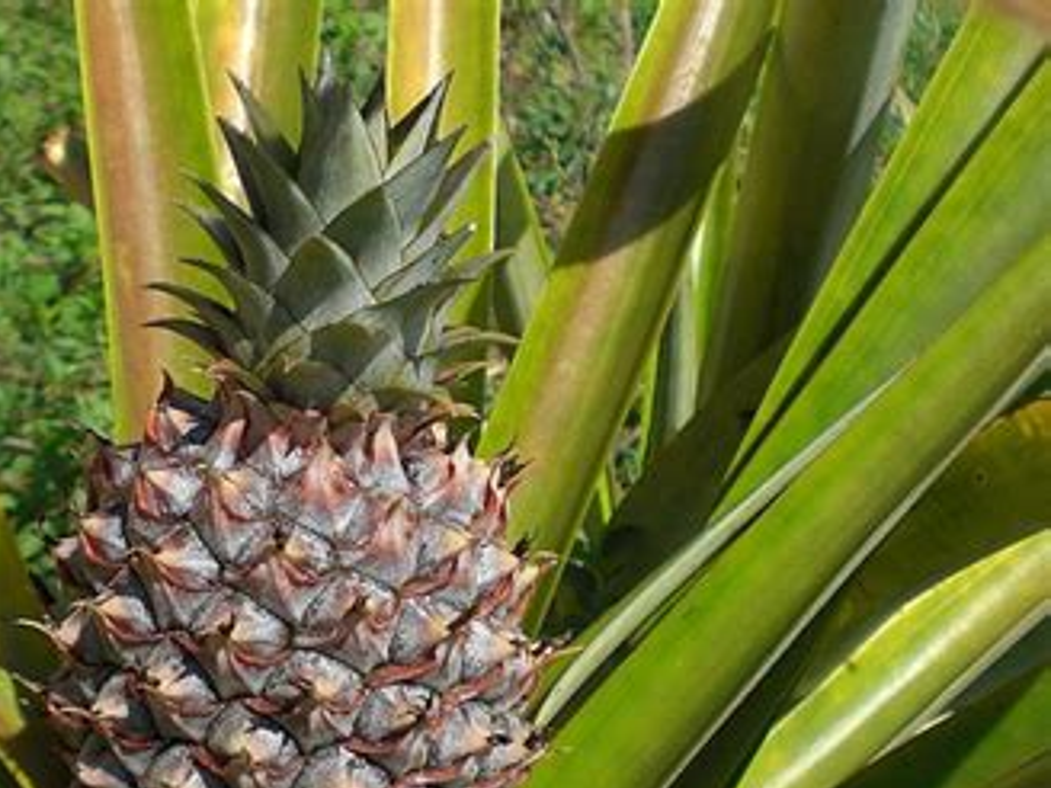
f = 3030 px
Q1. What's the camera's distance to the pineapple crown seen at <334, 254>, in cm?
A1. 87.3 centimetres

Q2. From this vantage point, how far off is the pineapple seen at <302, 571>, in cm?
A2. 87.3 centimetres

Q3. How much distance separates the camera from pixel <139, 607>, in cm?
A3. 89.1 centimetres

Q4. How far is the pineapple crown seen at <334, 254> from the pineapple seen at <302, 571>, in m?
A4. 0.092 metres

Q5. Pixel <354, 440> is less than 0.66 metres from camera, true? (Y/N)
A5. N

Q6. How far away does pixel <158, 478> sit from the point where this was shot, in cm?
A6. 88.8 centimetres

